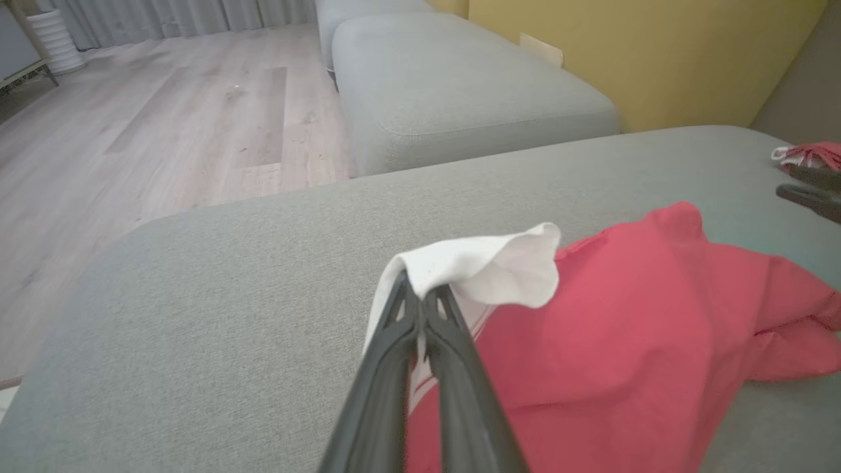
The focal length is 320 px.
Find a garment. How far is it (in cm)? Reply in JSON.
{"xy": [681, 316], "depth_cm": 19.4}
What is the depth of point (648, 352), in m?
0.188
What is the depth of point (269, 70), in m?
1.958
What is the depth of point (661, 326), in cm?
19.5
